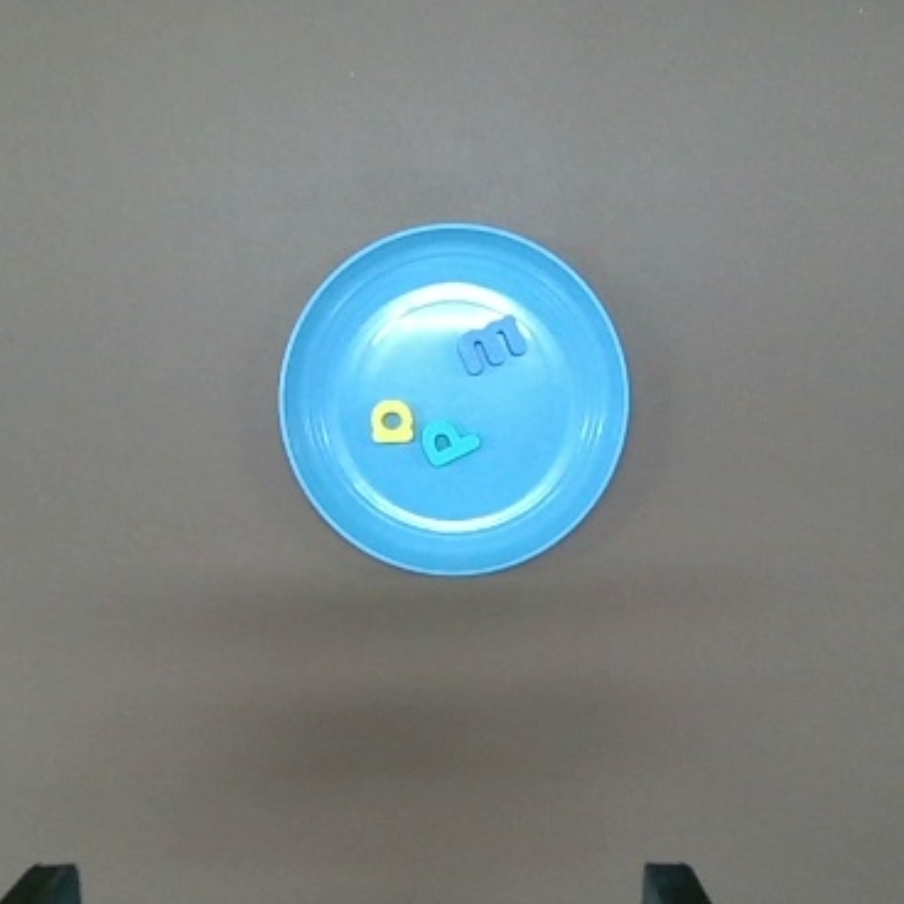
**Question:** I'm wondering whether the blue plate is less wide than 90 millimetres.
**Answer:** no

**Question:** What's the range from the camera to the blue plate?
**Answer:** 552 millimetres

